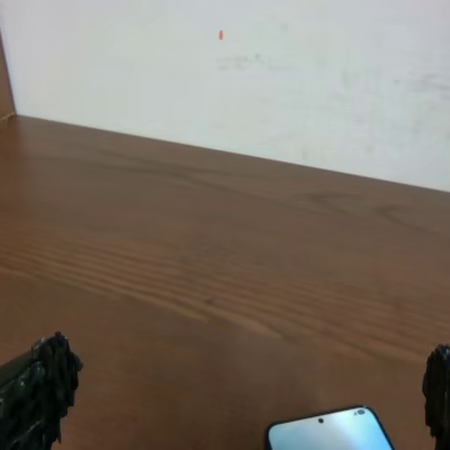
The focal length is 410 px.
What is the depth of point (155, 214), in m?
0.457
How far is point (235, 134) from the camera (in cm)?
61.5
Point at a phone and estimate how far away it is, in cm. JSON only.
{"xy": [345, 429], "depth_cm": 24.9}
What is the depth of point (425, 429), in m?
0.265
